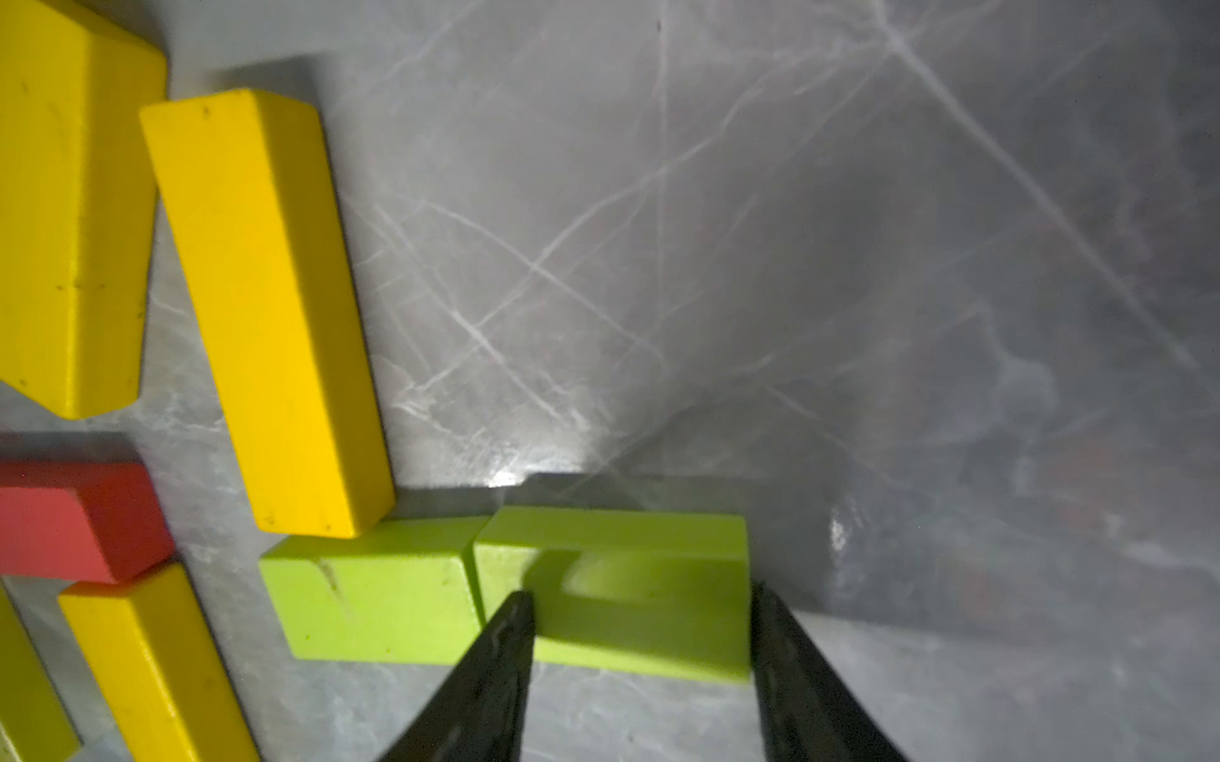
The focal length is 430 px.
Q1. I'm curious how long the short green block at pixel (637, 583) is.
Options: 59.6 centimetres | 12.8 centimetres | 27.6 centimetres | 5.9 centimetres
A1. 5.9 centimetres

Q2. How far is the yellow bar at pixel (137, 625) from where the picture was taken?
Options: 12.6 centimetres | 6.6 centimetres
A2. 12.6 centimetres

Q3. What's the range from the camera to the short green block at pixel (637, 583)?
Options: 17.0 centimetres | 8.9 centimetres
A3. 8.9 centimetres

